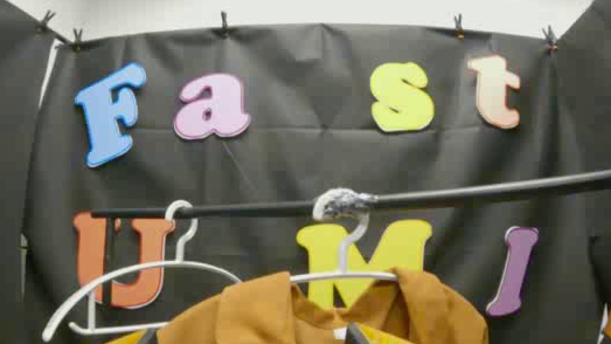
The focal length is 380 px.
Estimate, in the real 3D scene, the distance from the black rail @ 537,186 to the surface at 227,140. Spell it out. Seventy-nine centimetres.
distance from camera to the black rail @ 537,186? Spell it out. Twenty-five centimetres.
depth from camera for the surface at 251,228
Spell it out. Eighty-three centimetres.
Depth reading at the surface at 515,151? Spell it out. Eighty-eight centimetres.
